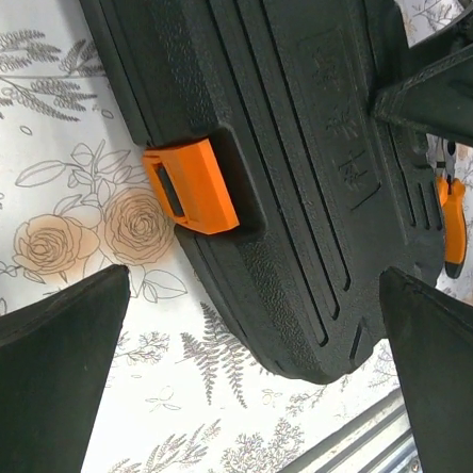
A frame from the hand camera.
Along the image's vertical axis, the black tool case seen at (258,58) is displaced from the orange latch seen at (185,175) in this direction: up.
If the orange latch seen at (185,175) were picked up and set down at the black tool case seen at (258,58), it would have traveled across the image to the right.
